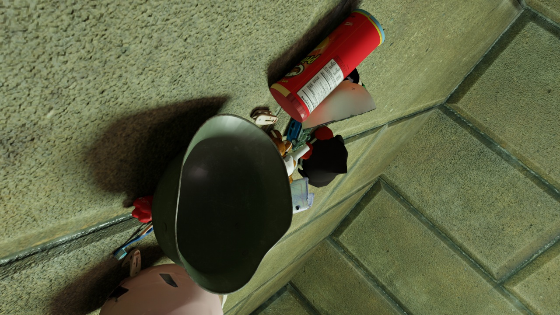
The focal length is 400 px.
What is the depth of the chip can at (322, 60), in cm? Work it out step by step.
Opposite edges: (282, 108), (374, 17)
True size across the view: about 23.4 cm
Size in the image = sqrt((374 - 282)^2 + (108 - 17)^2) = 129 px
Depth = focal length * true size / size in the image = 400 * 23.4 / 129 = 72.6 cm
